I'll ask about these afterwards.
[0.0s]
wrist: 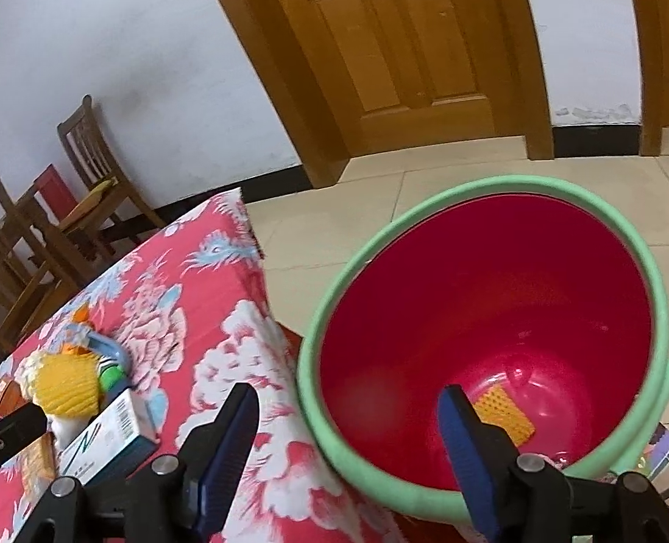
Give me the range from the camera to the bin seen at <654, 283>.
0.16 m.
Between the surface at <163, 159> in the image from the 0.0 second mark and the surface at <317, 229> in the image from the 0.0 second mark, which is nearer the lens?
The surface at <317, 229> in the image from the 0.0 second mark.
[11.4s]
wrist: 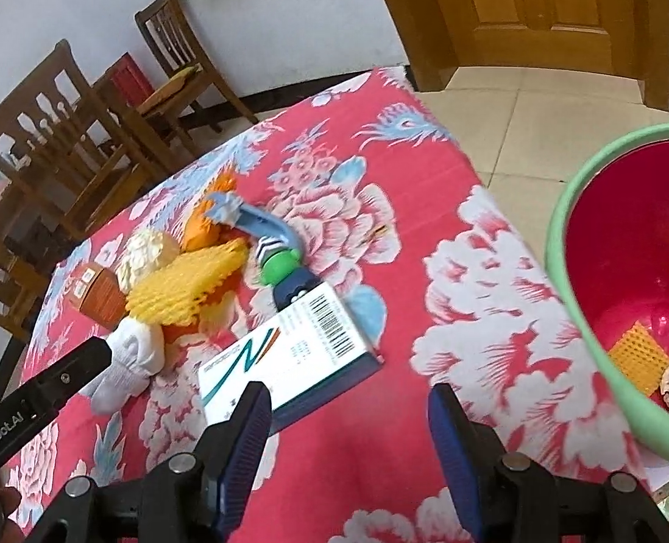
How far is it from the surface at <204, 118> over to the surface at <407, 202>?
2.17 m.
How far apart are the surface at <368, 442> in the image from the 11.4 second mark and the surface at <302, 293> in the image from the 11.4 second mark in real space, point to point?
0.09 m.
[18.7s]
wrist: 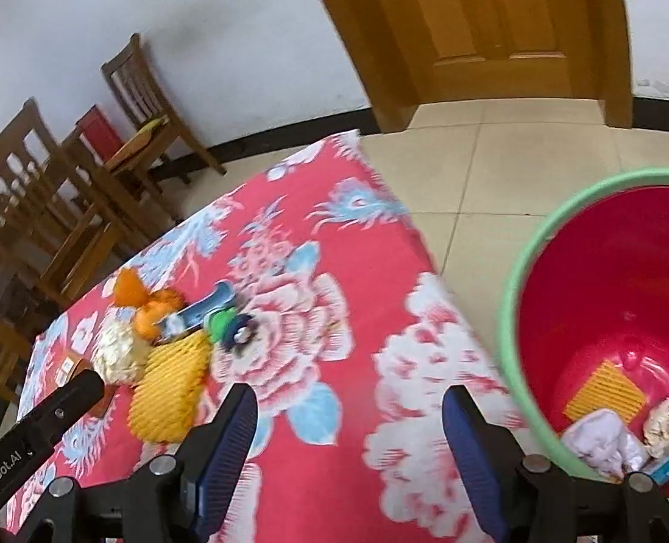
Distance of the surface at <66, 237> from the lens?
0.99 m.
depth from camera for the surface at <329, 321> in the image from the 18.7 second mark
0.24 m.
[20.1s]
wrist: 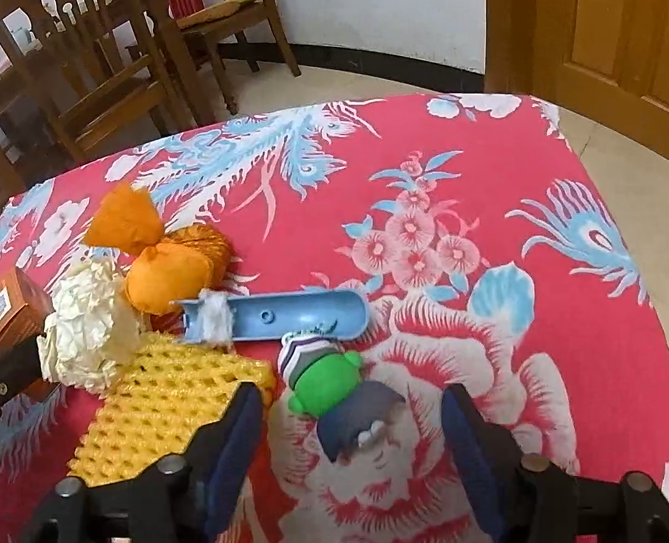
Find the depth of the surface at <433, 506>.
0.10 m.
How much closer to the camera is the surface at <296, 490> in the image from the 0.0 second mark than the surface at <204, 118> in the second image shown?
1.87 m.
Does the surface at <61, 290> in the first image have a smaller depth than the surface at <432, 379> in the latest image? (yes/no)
No.
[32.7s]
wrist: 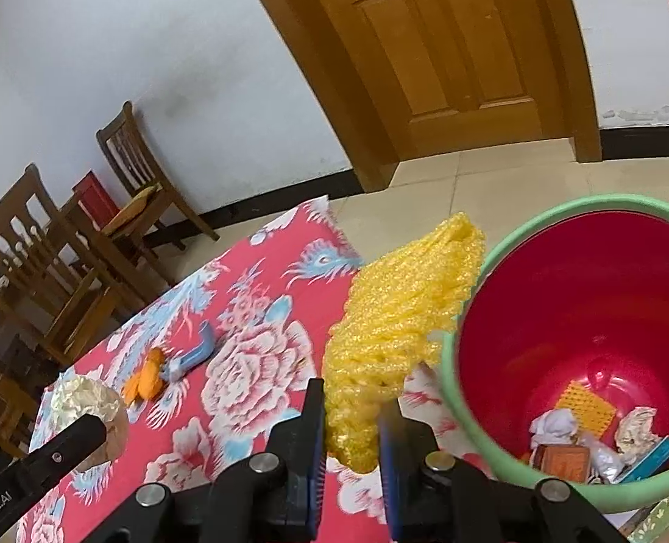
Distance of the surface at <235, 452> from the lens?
0.24 m.
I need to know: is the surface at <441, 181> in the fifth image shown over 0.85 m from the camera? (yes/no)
Yes.
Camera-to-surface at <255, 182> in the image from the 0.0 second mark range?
1.67 m.
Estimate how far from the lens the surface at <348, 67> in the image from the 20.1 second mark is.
1.53 m.
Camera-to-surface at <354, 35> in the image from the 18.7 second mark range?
1.14 m.
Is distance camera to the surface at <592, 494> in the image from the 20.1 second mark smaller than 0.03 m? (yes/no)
No.
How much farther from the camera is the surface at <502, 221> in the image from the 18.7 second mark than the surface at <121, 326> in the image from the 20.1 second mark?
0.81 m.
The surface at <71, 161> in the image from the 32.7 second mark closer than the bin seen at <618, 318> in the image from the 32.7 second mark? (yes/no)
No.
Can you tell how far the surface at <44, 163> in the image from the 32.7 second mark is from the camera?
2.21 m.
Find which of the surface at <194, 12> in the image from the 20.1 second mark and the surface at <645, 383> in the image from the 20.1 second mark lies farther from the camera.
The surface at <194, 12> in the image from the 20.1 second mark.
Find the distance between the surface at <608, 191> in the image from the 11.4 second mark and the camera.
0.23 m.
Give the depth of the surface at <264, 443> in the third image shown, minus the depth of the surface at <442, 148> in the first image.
-1.25 m.
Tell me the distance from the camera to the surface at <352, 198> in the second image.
0.25 m.
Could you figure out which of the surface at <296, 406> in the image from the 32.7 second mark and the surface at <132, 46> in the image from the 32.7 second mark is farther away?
The surface at <132, 46> in the image from the 32.7 second mark.
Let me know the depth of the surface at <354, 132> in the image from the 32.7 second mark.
1.40 m.
